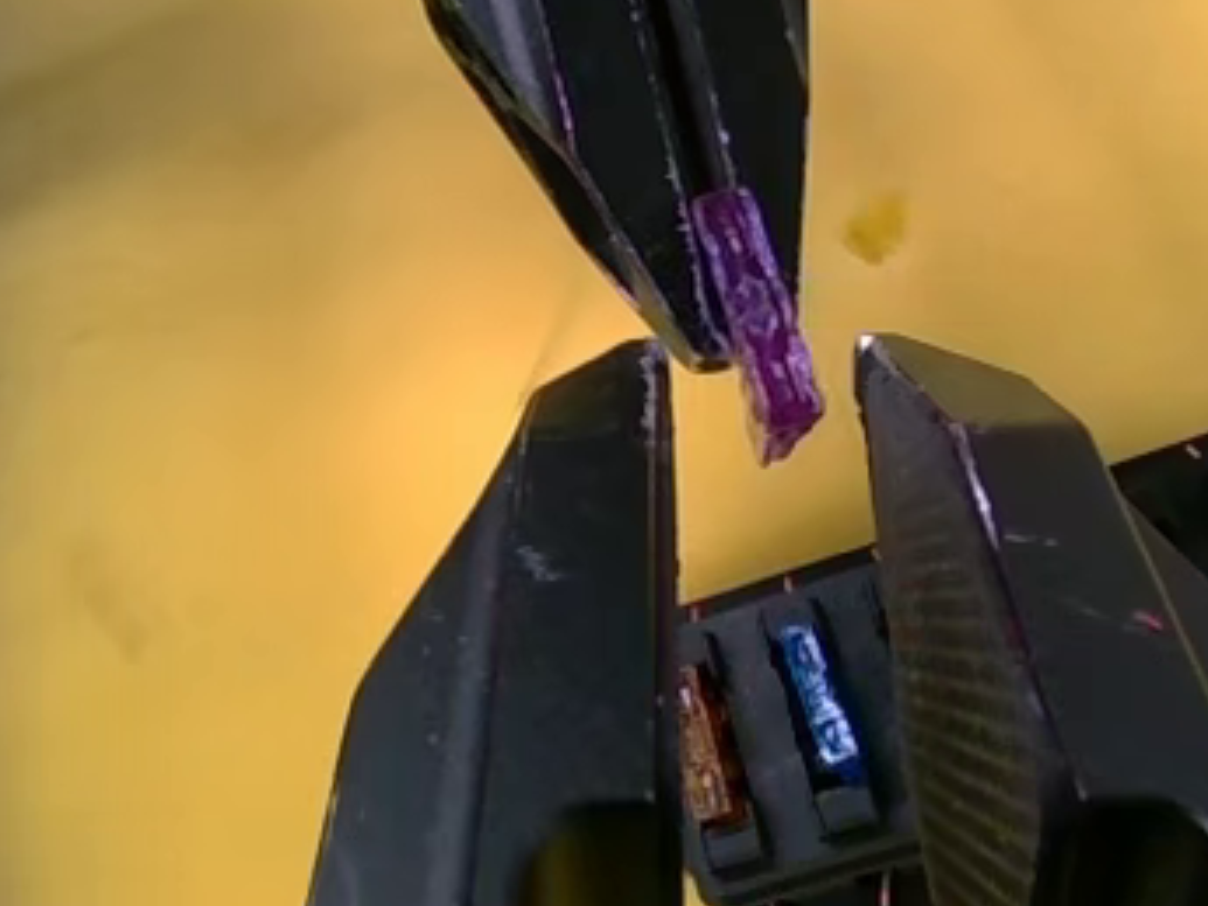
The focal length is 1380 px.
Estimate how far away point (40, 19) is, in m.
0.324
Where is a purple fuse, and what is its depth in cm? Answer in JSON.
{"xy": [726, 218], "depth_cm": 10.3}
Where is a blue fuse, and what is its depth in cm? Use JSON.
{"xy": [835, 753], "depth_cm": 16.7}
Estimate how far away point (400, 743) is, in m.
0.064
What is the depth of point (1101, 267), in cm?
21.9
